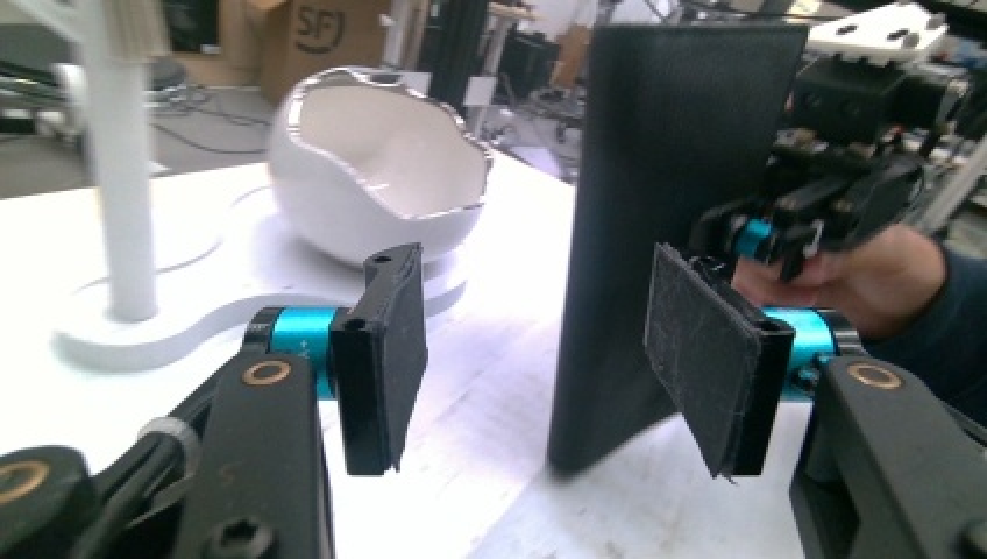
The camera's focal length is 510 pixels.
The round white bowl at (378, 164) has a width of 12.0 cm.
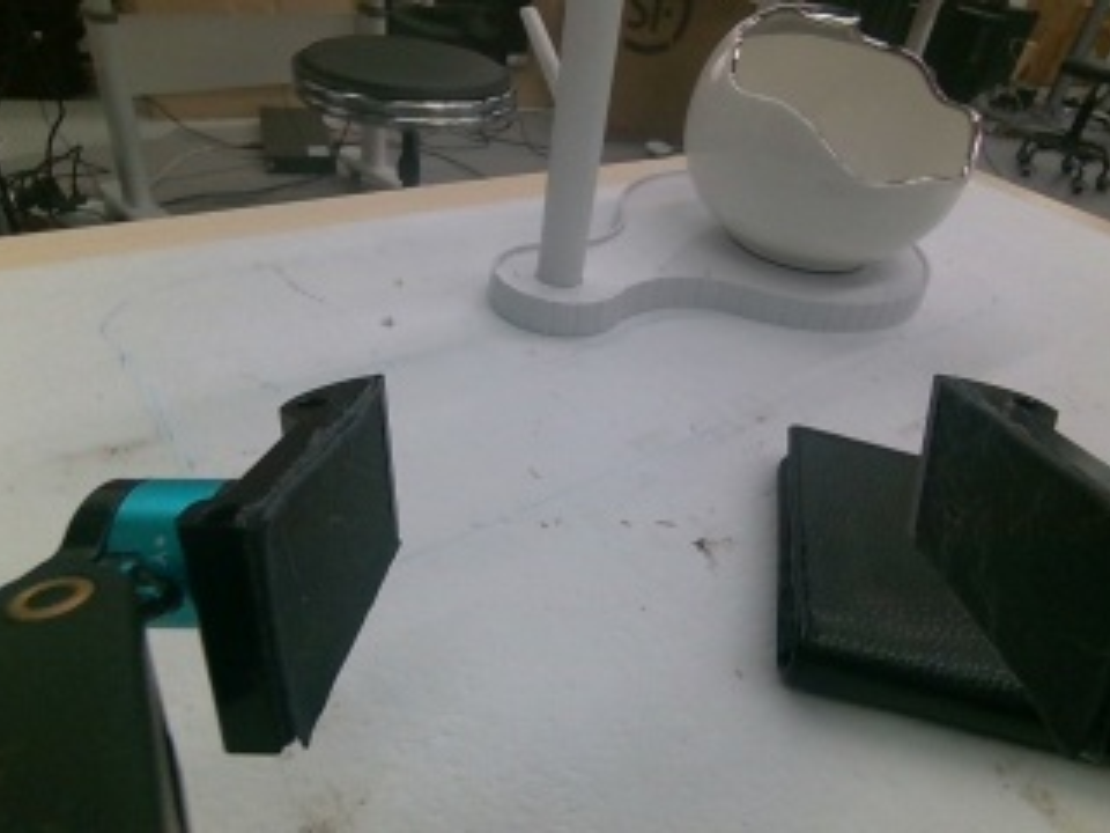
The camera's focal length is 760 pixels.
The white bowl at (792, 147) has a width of 12.2 cm.
